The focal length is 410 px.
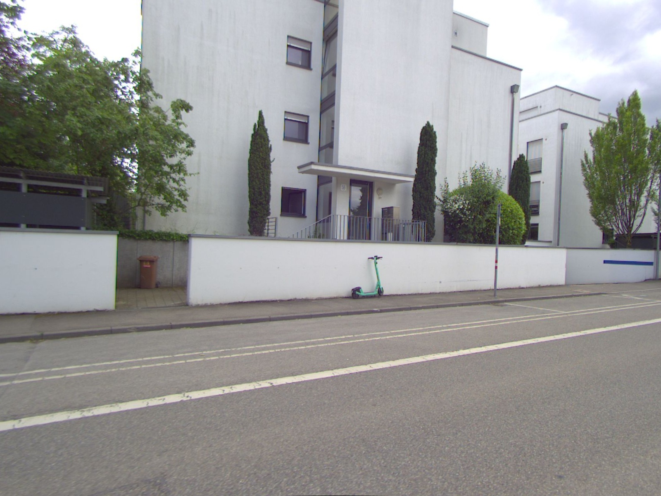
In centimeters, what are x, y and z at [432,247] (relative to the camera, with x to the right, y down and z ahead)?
(344, -1, 1359)

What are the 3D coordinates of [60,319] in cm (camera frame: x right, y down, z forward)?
(-500, 127, 765)

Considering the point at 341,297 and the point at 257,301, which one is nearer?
the point at 257,301

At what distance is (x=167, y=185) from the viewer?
14.3 meters

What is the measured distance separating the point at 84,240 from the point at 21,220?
118cm

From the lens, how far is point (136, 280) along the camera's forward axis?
12.1 meters

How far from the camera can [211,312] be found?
28.7ft

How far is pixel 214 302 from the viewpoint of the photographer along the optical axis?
979cm

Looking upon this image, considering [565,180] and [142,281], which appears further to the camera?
[565,180]

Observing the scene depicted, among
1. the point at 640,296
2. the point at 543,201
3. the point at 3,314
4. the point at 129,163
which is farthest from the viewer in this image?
the point at 543,201

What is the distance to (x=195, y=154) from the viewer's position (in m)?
14.6

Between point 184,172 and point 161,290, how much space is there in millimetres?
3940

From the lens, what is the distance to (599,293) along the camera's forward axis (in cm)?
1509

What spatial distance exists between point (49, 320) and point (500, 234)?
1537cm

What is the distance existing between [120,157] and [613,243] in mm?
27773

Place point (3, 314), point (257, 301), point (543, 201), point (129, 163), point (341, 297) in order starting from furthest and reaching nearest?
point (543, 201) → point (129, 163) → point (341, 297) → point (257, 301) → point (3, 314)

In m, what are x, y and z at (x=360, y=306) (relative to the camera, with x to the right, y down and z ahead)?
(0.77, 1.40, 10.19)

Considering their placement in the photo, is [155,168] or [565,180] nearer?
[155,168]

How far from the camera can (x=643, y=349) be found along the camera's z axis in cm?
637

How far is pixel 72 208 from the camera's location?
864 cm

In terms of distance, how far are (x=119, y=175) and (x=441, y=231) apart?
13767 millimetres

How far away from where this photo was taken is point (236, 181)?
1529 cm

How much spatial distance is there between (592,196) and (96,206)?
25.5 meters
